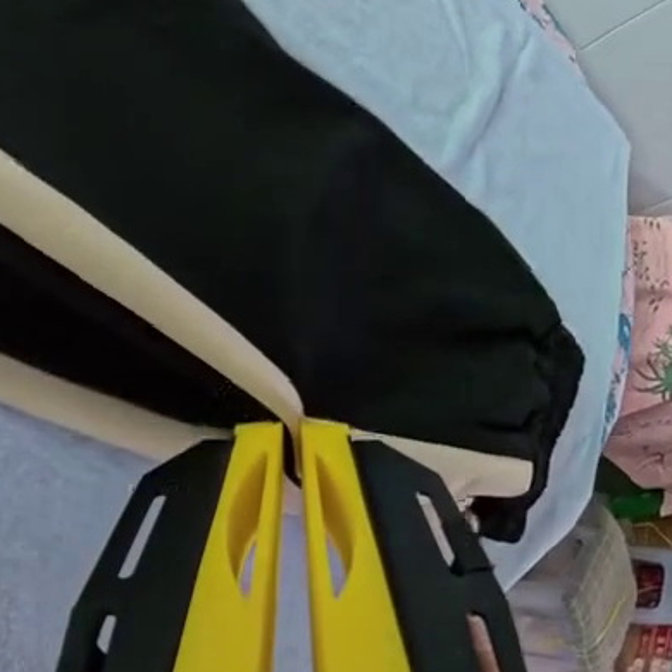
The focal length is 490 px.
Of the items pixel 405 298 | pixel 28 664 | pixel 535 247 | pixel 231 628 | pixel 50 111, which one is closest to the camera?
pixel 231 628

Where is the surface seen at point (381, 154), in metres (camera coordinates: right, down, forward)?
(0.027, -0.106, 0.276)

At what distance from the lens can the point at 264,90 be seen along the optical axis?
0.241m

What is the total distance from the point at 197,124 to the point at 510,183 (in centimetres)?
28.9

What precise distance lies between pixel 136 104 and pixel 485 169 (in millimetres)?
280

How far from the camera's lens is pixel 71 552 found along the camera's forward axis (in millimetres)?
144

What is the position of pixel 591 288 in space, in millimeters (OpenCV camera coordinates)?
(257, -57, 456)

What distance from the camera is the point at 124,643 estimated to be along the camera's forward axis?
0.057 metres

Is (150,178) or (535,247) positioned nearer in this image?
(150,178)

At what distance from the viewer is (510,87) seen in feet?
1.538

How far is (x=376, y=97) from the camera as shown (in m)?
0.316

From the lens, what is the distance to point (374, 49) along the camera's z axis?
1.124 ft

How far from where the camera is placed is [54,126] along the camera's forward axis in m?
0.177

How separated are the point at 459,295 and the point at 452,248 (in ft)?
0.103

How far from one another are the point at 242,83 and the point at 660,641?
252.7 centimetres

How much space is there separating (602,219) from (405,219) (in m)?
0.375

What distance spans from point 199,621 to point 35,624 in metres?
0.121

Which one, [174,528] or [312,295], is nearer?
[174,528]

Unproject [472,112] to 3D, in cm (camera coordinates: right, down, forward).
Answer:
(12.0, -19.8, 40.1)

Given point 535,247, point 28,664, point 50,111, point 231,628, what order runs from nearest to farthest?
point 231,628
point 28,664
point 50,111
point 535,247

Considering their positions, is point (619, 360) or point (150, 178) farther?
point (619, 360)

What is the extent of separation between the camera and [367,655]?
0.059m

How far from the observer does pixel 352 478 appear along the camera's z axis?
97 millimetres
